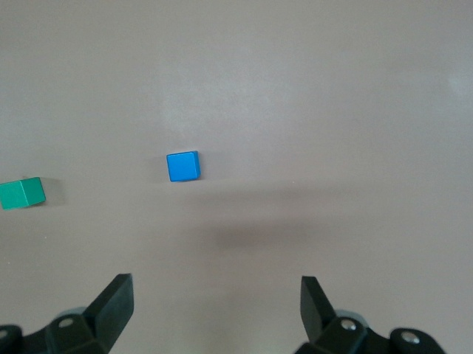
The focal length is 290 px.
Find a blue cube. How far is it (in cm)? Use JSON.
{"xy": [182, 166], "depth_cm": 51.5}
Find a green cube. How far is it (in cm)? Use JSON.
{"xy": [23, 193], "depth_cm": 52.4}
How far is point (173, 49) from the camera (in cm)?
53.1
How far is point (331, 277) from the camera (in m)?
0.589
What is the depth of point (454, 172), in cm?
55.7
